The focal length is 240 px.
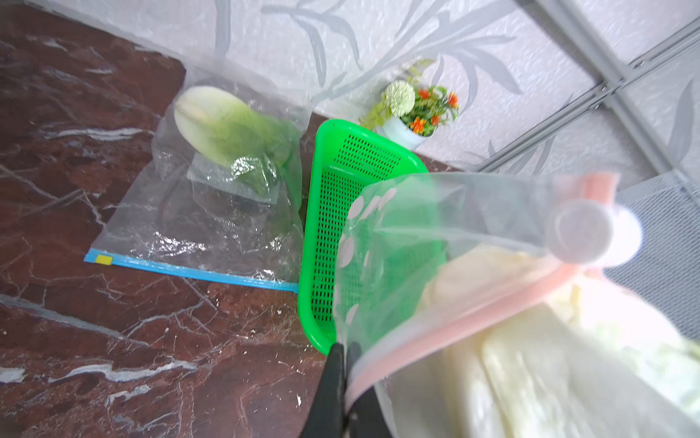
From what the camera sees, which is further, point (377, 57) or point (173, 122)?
point (377, 57)

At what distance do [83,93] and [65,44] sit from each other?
86 millimetres

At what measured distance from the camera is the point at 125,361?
276mm

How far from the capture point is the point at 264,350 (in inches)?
13.58

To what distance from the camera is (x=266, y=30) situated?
45.8cm

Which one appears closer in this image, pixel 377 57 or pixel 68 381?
pixel 68 381

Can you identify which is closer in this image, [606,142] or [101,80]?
[101,80]

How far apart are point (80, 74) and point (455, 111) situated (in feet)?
2.122

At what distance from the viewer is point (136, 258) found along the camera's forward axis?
310 millimetres

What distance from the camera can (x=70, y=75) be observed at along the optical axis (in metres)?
0.358

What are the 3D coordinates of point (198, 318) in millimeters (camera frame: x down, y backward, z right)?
(124, -323, -198)

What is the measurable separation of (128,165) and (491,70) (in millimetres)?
718

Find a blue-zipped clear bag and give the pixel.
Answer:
[197, 227]

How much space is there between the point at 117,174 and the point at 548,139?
972 mm

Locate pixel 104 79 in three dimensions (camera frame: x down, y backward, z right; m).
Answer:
(-0.200, -0.379, -0.377)

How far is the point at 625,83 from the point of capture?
0.556 meters

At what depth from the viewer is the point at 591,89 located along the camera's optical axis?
60.7cm

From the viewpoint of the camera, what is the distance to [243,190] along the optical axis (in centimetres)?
39.4
